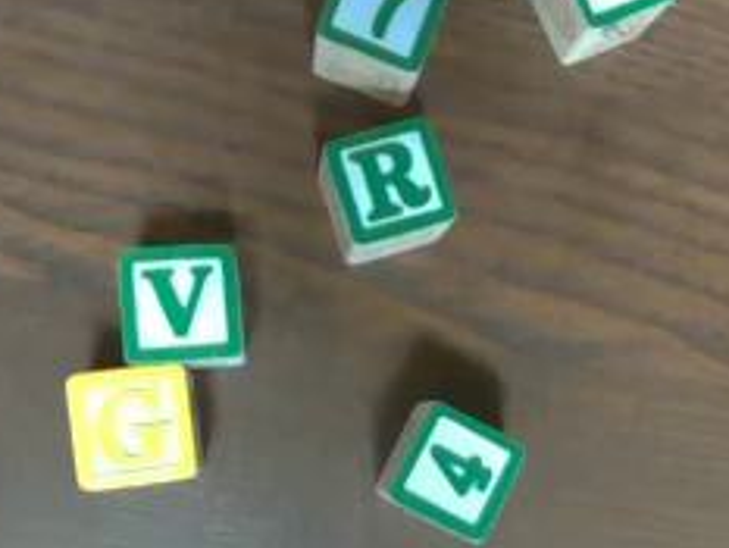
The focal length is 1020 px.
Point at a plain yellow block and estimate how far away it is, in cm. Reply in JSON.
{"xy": [129, 402], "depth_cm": 26.3}
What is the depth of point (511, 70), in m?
0.31
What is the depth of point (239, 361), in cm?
27.6
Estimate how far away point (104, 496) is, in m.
0.29
